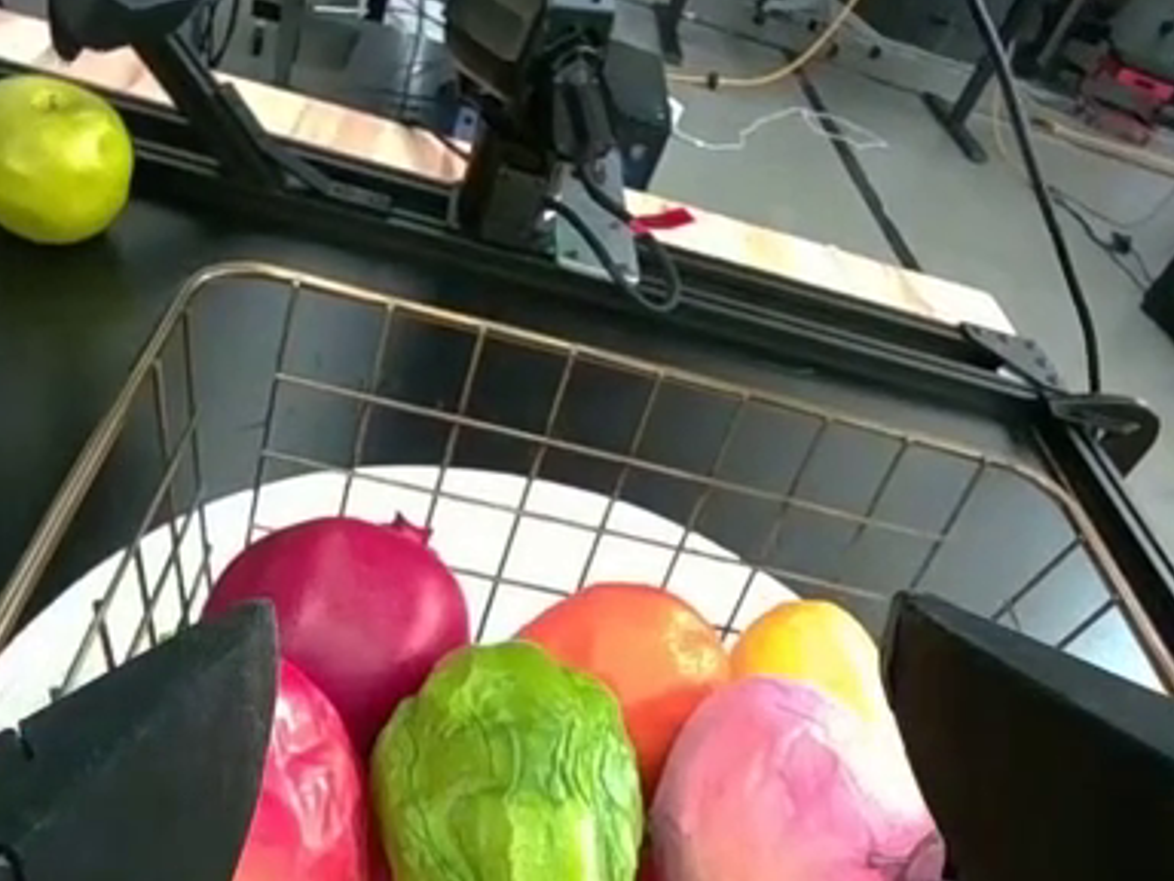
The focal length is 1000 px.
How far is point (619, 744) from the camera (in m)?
0.240
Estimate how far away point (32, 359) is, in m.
0.417
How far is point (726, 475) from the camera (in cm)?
49.4
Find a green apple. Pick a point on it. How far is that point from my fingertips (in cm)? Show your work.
Where the fingertips would meet: pixel (611, 651), depth ~ 10.9 cm
Green apple: pixel (47, 142), depth ~ 44.3 cm
Forward = object depth - fingertip depth = 44.3 - 10.9 = 33.4 cm
Right of the fingertips ~ -21.9 cm
Down from the fingertips ~ -17.0 cm
Total distance = sqrt(forward**2 + right**2 + down**2) = sqrt(33.4**2 + (-21.9)**2 + (-17.0)**2) = 43.4 cm
